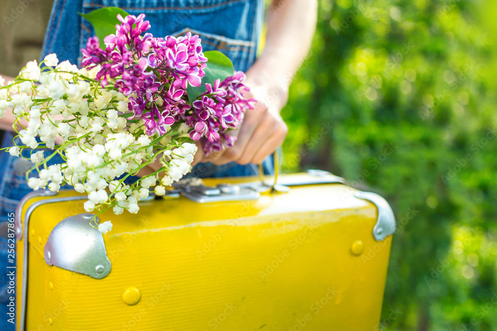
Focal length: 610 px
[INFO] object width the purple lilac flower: 9.1 centimetres.
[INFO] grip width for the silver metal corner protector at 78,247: 5.3 centimetres.
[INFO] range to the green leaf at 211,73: 55.6 centimetres.
